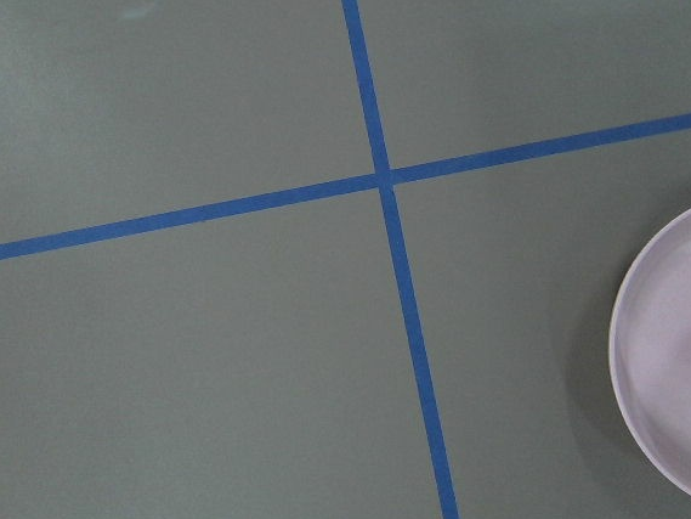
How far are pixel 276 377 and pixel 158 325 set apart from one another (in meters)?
0.08

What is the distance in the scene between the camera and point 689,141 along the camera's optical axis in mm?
364

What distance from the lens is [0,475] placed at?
1.179 feet

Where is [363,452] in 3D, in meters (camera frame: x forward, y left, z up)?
(0.358, -0.012, -0.122)

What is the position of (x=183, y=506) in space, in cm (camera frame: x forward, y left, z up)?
(35.8, 10.2, -15.5)

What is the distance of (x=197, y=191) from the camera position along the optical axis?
0.36 metres

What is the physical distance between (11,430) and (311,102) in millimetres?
284

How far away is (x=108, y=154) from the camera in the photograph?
1.202 feet

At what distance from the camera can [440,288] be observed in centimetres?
36.2

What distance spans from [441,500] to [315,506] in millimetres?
80

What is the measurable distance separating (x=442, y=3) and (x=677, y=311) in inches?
9.79

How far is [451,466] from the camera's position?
1.172 ft

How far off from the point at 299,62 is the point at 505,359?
0.23 metres

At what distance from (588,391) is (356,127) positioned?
0.23m

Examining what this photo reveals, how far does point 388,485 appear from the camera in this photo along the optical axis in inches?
14.05

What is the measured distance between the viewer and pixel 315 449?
0.36 meters

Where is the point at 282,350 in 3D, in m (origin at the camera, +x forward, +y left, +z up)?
(0.361, 0.040, -0.058)

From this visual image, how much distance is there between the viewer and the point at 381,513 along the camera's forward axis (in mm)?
356
